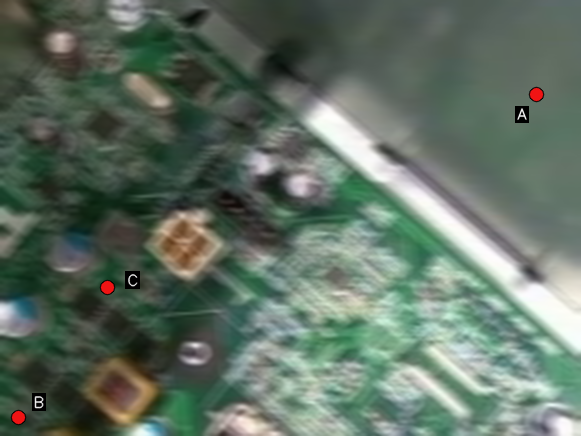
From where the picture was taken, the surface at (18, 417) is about 17.1 cm away.
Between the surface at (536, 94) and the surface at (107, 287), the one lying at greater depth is the surface at (107, 287).
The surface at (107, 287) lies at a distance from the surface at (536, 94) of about 9.7 cm.
